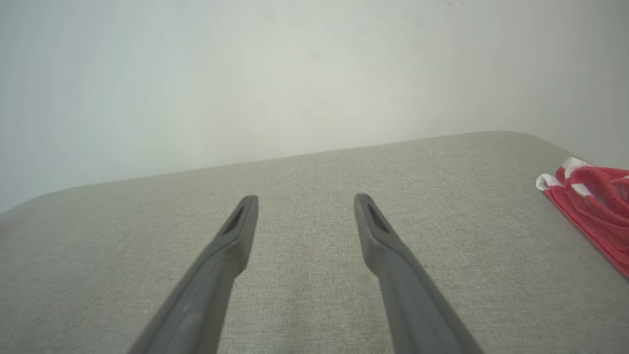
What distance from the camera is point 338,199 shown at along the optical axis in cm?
29.2

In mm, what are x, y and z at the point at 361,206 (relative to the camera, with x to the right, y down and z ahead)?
(19, 4, 102)

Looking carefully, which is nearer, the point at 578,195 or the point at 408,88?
the point at 578,195

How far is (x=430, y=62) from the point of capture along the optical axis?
0.51 metres

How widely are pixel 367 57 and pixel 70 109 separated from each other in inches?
28.96

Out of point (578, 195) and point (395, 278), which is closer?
point (395, 278)

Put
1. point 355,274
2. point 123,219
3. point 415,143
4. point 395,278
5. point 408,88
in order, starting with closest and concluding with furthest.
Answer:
point 395,278 → point 355,274 → point 123,219 → point 415,143 → point 408,88

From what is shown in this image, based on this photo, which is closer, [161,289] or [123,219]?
[161,289]

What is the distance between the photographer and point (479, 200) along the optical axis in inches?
10.15

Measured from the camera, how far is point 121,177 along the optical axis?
26.61 inches

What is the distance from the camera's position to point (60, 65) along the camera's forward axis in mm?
526

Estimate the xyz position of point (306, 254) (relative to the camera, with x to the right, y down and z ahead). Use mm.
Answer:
(-9, 55, 229)

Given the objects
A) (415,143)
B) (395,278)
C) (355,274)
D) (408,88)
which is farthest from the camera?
(408,88)

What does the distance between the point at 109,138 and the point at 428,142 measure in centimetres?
76.8

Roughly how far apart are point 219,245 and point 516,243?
0.24 metres

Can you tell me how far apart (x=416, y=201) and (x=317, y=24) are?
1.389 feet

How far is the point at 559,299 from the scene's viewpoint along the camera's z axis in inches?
6.50

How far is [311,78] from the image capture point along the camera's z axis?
532mm

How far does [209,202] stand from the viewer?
0.33m

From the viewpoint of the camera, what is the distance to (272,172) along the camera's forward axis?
0.39 metres

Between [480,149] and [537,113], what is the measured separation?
1.168ft

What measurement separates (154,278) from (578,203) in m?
0.41

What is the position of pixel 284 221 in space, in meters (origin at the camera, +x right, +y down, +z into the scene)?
(-0.035, 0.029, 0.273)
